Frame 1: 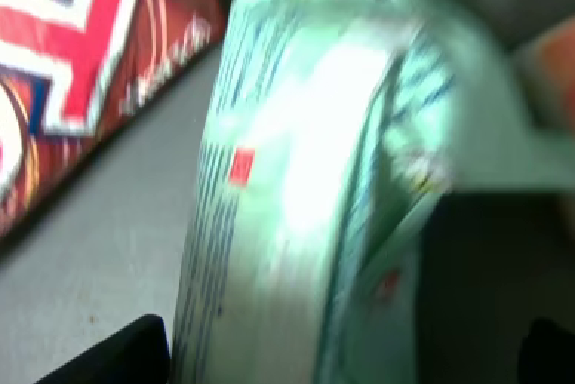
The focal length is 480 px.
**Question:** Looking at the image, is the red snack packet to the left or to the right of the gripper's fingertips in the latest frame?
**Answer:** left

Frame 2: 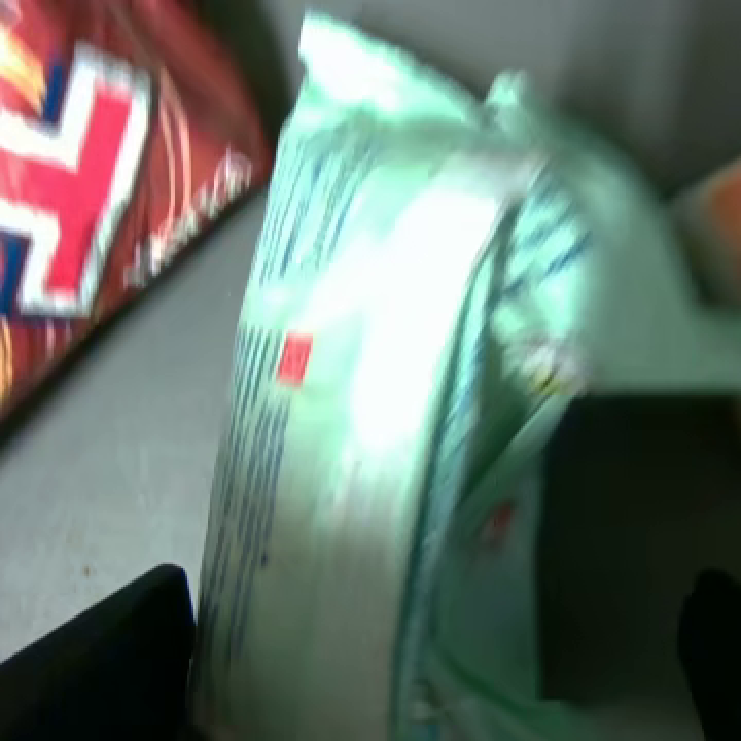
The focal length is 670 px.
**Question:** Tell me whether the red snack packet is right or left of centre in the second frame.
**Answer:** left

